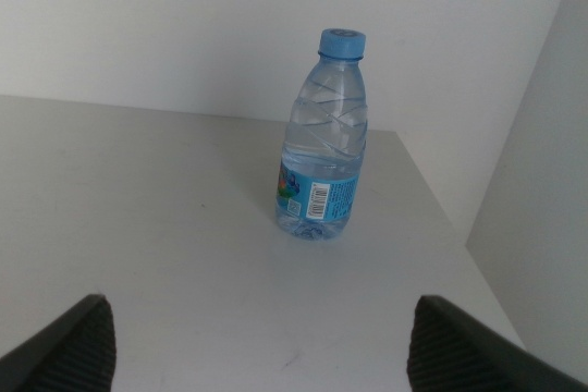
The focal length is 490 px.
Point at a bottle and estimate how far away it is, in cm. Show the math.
Pixel: (328, 124)
Edge pixels: (307, 237), (345, 30)
Apparent size = sqrt((345 - 307)**2 + (237 - 30)**2) = 210 px
Physical size ~ 16.6 cm
Distance from the camera = focal length * physical size / apparent size = 490 * 16.6 / 210 = 38.7 cm
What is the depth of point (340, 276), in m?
0.385
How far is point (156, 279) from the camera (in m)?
0.364
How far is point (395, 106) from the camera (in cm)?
62.7
